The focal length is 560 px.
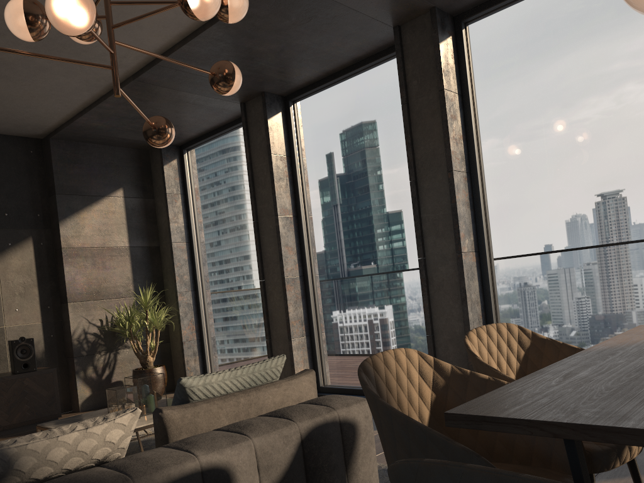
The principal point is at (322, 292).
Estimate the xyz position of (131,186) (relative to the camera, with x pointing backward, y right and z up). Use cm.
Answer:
(-671, -230, 128)

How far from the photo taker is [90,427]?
5.43 ft

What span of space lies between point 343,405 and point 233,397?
437mm

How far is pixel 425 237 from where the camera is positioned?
4285mm

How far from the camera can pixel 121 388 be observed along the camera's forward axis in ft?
12.4

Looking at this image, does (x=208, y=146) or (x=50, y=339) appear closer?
(x=50, y=339)

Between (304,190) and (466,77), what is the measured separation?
1.93m

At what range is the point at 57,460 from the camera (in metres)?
1.56

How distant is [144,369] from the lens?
6237 millimetres

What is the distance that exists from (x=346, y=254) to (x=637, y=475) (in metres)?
3.54

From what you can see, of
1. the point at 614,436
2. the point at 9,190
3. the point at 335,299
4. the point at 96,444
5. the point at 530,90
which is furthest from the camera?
the point at 9,190

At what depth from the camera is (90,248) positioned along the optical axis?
6288 mm

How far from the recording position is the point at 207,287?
675 cm

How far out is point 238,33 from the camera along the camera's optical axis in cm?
412

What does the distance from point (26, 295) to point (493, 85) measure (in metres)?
5.04

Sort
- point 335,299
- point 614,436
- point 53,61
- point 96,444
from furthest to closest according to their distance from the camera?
1. point 335,299
2. point 53,61
3. point 96,444
4. point 614,436

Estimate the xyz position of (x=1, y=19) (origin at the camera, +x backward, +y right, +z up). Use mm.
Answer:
(-3690, -2129, 1811)

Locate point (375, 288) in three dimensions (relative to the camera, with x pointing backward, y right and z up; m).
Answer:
(-5.00, 0.48, 0.04)

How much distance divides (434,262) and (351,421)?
7.60ft

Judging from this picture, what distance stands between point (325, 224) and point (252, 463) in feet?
12.3

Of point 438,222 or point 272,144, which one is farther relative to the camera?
point 272,144

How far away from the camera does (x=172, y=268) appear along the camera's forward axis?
22.0 feet

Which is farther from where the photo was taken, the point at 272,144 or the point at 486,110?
the point at 272,144
